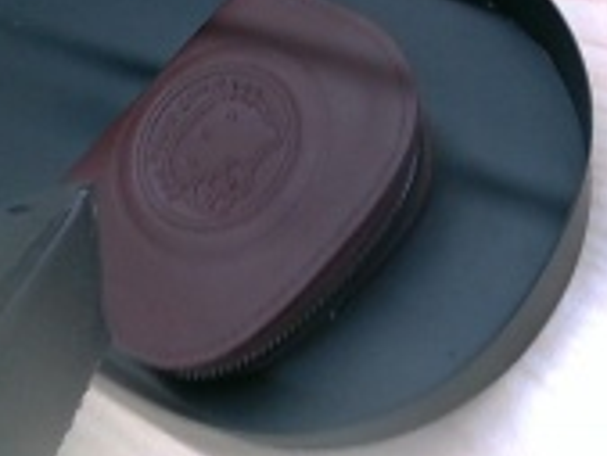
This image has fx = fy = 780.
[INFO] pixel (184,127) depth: 21.7 centimeters
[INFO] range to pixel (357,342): 20.9 centimeters
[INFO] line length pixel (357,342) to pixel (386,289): 1.6 centimeters
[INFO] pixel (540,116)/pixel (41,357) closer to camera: pixel (41,357)
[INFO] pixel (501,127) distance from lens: 21.7 centimeters
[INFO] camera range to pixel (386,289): 21.2 centimeters
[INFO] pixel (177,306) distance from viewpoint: 20.3 centimeters
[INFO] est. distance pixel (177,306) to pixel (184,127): 5.0 centimeters
